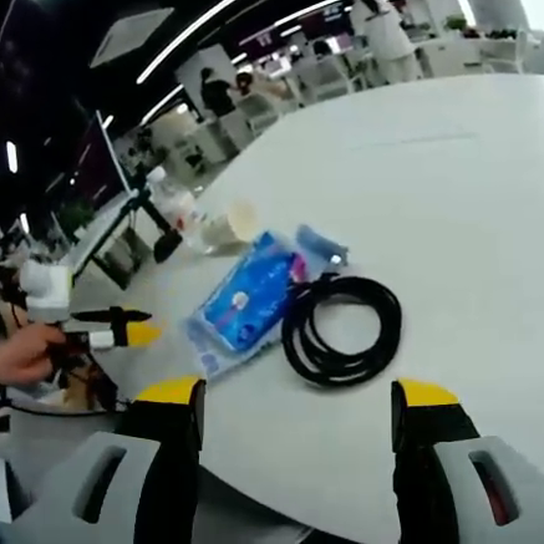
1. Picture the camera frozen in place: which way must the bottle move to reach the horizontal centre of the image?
right
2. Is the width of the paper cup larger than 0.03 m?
yes
